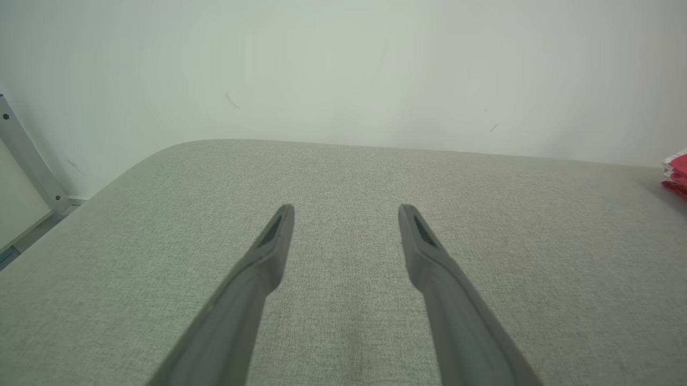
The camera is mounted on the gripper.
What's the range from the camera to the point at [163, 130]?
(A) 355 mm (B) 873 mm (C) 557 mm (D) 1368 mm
(C) 557 mm
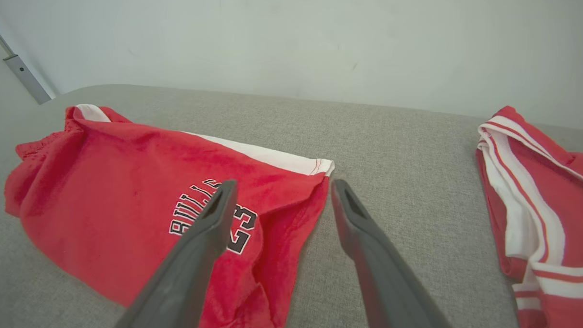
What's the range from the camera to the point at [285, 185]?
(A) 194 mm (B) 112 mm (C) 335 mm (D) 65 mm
(A) 194 mm
